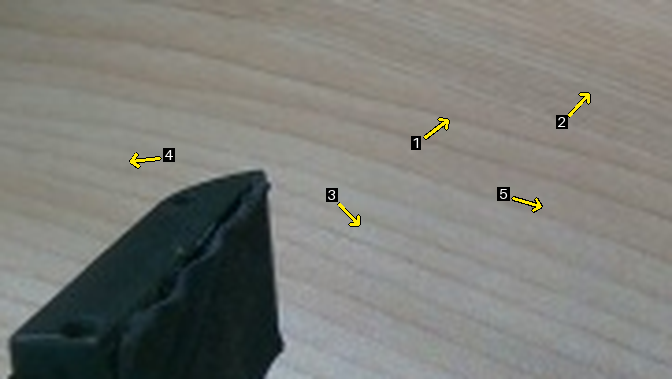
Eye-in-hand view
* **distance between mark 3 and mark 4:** 5.2 cm.
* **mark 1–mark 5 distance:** 3.0 cm.
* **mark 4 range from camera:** 18.2 cm.
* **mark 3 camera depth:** 16.2 cm.
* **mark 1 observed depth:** 17.3 cm.
